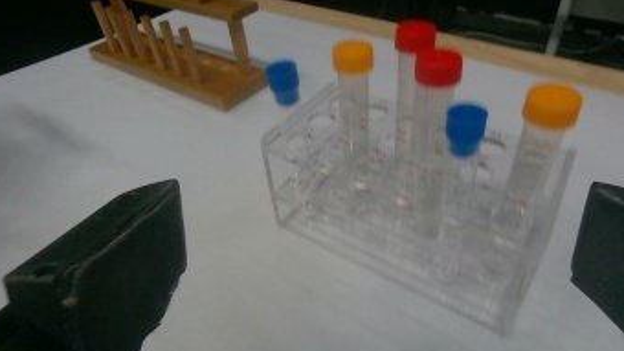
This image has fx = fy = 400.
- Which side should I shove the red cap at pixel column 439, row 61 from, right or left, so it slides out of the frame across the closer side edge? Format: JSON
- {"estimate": "left"}
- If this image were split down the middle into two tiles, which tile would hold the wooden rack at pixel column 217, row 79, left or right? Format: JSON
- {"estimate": "left"}
